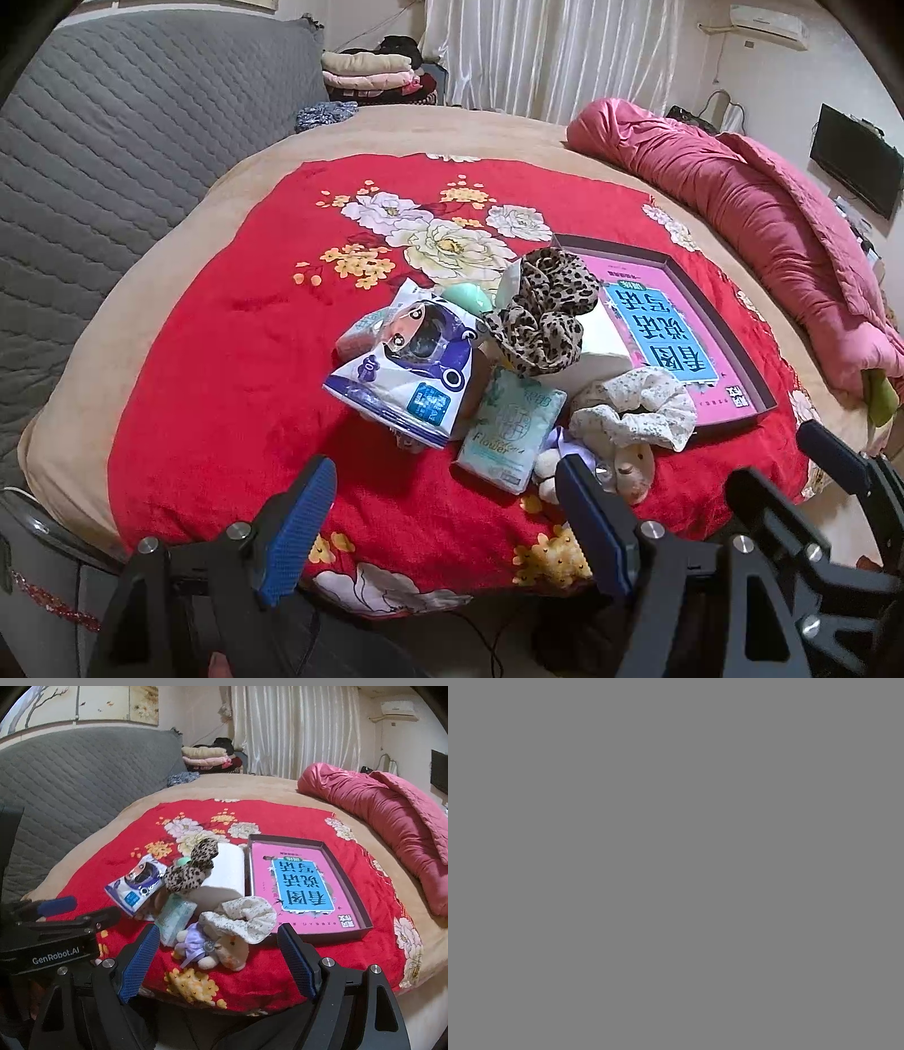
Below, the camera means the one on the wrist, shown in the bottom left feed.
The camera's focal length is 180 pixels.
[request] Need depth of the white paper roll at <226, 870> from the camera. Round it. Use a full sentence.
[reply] Seen from the camera, the white paper roll at <226, 870> lies at a depth of 29 centimeters.
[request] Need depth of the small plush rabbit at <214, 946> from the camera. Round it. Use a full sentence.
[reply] Seen from the camera, the small plush rabbit at <214, 946> lies at a depth of 22 centimeters.
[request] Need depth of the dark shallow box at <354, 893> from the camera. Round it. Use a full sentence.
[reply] Seen from the camera, the dark shallow box at <354, 893> lies at a depth of 30 centimeters.
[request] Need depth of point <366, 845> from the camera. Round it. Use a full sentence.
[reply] Seen from the camera, point <366, 845> lies at a depth of 53 centimeters.
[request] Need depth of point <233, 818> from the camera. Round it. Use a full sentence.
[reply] Seen from the camera, point <233, 818> lies at a depth of 65 centimeters.
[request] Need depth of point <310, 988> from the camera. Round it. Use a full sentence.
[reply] Seen from the camera, point <310, 988> lies at a depth of 6 centimeters.
